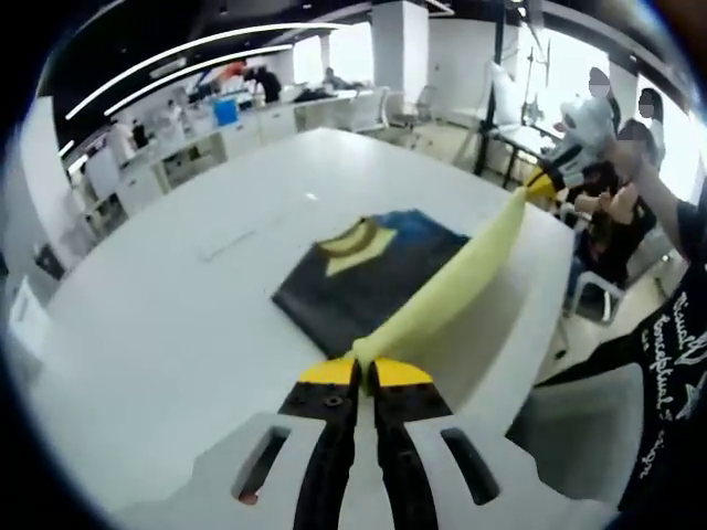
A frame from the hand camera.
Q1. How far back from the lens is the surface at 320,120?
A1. ~2.859 m

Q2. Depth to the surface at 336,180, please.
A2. ~0.616 m

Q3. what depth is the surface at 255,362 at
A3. ~0.272 m

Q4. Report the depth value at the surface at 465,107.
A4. ~3.527 m

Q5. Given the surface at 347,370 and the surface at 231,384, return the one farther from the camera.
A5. the surface at 231,384

